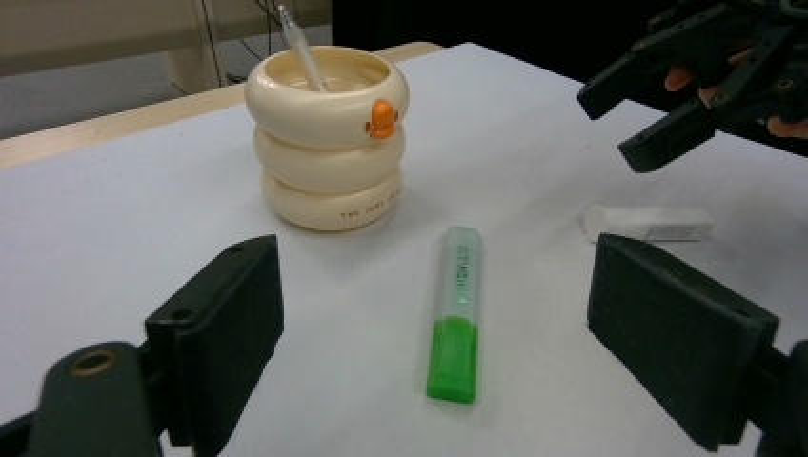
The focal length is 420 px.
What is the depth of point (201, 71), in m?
1.629
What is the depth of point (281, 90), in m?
0.233
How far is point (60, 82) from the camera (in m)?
2.027
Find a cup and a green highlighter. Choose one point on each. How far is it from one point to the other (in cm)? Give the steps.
Cup: pixel (328, 143), depth ≈ 24.1 cm
Green highlighter: pixel (452, 357), depth ≈ 20.9 cm
Offset in the image plane ≈ 13.3 cm
Depth offset = 24.1 - 20.9 = 3.2 cm
Total distance = √(offset in the image plane² + depth offset²) = √(13.3² + 3.2²) = 13.7 cm
